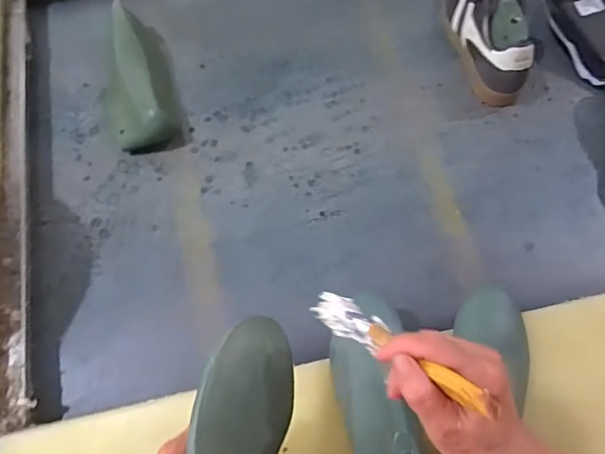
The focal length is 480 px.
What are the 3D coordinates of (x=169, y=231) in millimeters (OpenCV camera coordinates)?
(-182, 10, 693)

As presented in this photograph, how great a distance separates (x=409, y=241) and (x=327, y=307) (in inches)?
12.70

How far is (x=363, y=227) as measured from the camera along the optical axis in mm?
669

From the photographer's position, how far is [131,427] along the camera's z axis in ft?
1.730

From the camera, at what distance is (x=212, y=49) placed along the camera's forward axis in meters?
0.832

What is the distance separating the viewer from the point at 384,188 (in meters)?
0.690

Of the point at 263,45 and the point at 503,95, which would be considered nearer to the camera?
the point at 503,95

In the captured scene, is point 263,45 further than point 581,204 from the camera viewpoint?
Yes

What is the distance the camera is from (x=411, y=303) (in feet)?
1.992

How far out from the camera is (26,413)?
0.564 metres

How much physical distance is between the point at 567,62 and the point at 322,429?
65.1cm

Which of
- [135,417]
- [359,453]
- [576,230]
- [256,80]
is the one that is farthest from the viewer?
[256,80]

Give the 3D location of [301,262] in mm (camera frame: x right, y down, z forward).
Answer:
(0, 49, 648)

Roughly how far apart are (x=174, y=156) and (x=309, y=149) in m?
0.197

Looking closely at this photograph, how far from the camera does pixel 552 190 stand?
668mm

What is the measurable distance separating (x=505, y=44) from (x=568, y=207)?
0.240 meters

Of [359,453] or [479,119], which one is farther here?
[479,119]

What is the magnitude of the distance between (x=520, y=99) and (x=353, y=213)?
1.044ft

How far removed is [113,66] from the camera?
0.759 m

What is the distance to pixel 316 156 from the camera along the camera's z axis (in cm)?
71.7

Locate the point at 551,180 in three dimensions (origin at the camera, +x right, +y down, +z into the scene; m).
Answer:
(0.360, -0.067, 0.672)

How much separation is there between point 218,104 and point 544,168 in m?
0.498

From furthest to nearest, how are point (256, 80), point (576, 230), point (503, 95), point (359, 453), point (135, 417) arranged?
point (256, 80), point (503, 95), point (576, 230), point (135, 417), point (359, 453)
